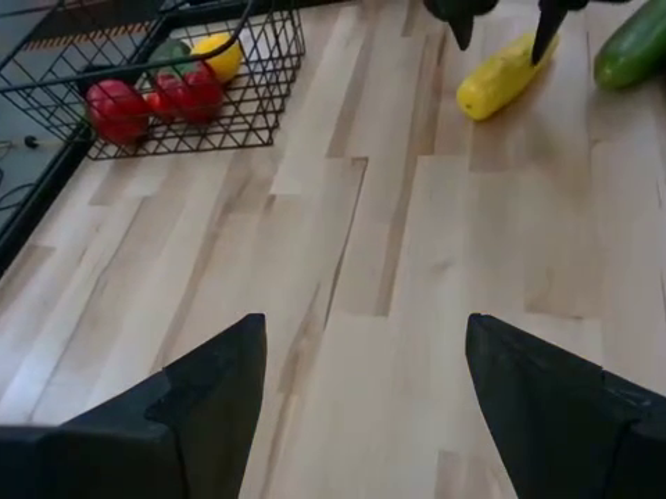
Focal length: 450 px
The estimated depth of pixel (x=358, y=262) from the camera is 0.35 metres.
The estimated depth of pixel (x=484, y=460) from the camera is 0.25 metres.
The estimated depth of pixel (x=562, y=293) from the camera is 0.29 metres.
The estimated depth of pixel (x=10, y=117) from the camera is 2.63 metres.
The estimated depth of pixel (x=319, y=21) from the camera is 0.57 metres.
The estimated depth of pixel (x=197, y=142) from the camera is 0.49 metres.
